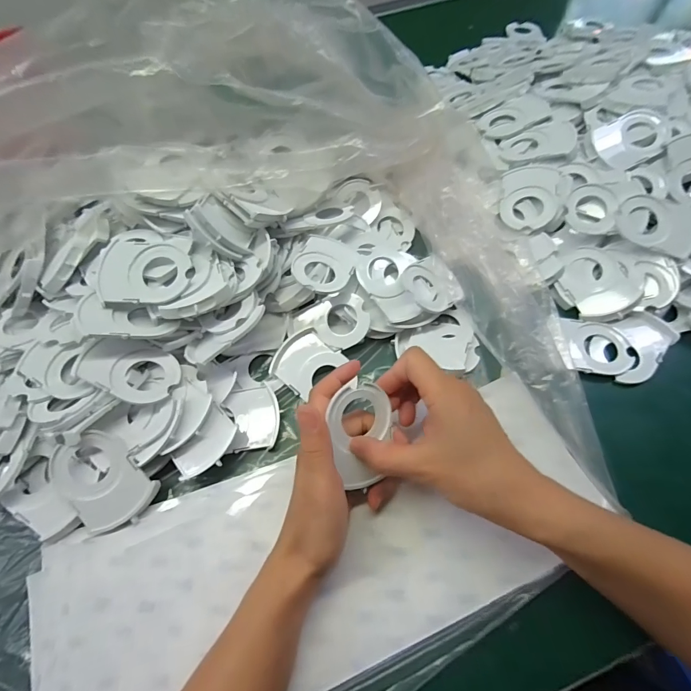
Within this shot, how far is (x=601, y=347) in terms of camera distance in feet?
1.180

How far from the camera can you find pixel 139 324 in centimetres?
31.5

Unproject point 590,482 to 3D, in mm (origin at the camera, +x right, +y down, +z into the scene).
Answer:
(185, 103, 294)

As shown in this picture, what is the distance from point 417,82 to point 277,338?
0.969 ft

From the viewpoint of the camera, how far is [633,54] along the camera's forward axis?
45.4 centimetres

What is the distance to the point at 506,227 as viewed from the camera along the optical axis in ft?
1.323

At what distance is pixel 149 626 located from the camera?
0.897ft

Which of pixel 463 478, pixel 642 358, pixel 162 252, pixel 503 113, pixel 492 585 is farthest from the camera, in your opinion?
pixel 503 113

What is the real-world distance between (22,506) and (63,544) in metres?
0.044

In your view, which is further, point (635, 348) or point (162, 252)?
point (635, 348)

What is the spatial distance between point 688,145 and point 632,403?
0.268 meters

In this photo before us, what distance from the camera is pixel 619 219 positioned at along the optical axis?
370mm

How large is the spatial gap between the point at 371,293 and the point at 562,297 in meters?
0.193

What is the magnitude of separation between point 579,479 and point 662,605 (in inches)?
3.32

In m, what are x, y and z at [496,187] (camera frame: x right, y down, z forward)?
(0.163, -0.173, 0.410)

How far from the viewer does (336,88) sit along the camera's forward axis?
37.8 centimetres

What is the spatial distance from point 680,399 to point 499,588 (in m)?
0.233

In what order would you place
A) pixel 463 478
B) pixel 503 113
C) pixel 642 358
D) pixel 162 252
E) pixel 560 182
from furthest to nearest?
pixel 503 113
pixel 560 182
pixel 642 358
pixel 162 252
pixel 463 478

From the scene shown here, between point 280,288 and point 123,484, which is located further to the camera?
point 280,288

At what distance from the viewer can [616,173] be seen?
388 mm

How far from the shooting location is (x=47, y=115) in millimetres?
387

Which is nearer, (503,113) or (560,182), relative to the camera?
(560,182)

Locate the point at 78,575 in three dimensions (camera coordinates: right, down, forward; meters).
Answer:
(-0.203, 0.173, 0.286)
